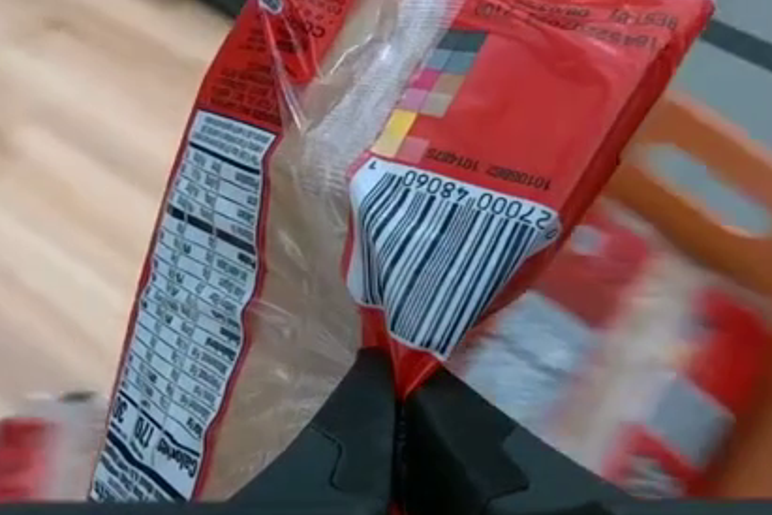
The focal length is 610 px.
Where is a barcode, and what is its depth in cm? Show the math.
Pixel: (447, 234)
Endpoints: (414, 346), (462, 182)
Apparent span = √((462 − 414)² + (346 − 182)²) = 171 px
Physical span ≈ 2.9 cm
Distance = focal length × physical span / apparent span = 610 × 2.9 / 171 = 10.3 cm
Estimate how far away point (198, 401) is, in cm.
14.0
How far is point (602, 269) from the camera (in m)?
0.27
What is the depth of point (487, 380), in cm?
24.5
